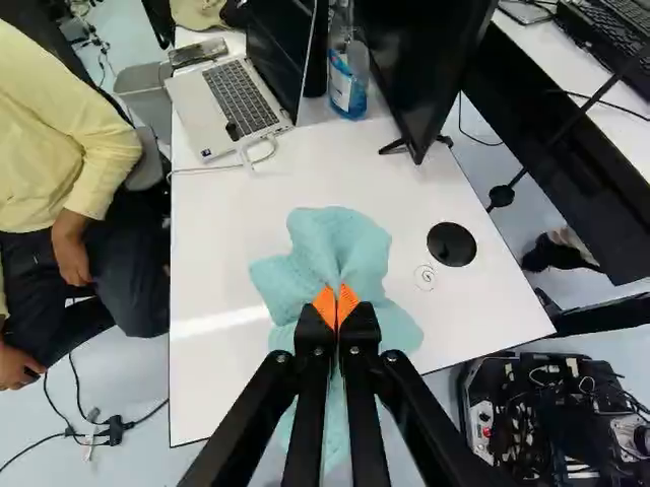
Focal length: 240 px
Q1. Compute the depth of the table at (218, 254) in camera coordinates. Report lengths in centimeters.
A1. 44.1

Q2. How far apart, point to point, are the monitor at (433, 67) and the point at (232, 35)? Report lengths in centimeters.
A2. 68.2

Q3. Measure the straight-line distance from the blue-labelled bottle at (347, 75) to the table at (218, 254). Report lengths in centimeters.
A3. 43.3

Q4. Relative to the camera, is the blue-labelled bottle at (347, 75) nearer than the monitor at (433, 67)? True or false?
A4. false

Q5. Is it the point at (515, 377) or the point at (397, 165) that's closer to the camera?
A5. point at (397, 165)

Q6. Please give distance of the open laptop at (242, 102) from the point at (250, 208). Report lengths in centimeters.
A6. 29.7

